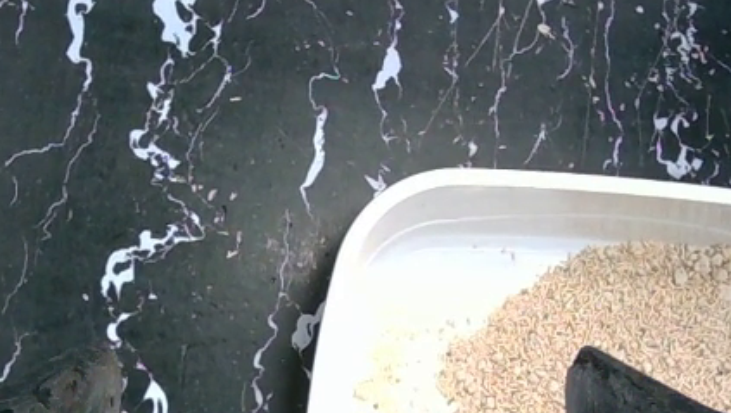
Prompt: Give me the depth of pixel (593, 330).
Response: 0.430 metres

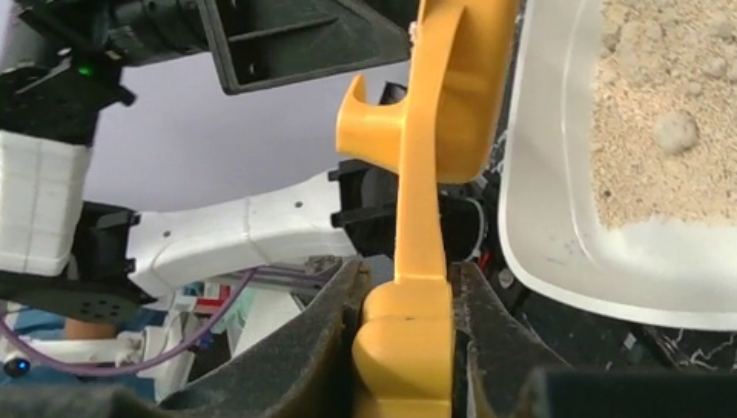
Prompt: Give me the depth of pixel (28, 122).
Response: 0.428 metres

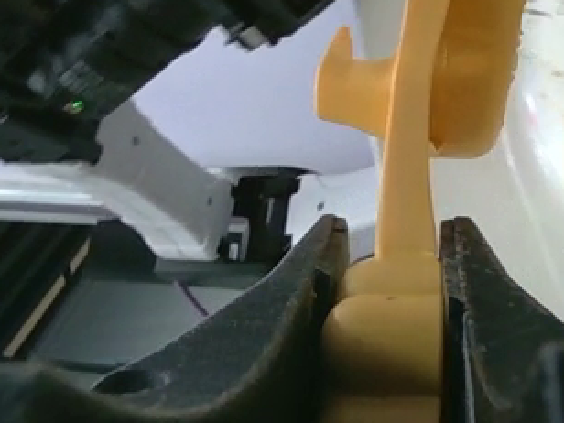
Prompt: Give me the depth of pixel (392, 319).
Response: 0.095 metres

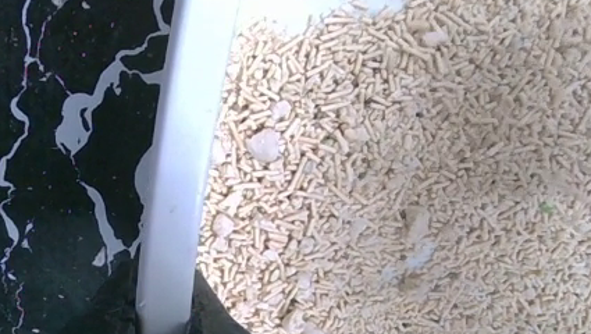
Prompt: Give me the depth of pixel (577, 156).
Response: 0.234 metres

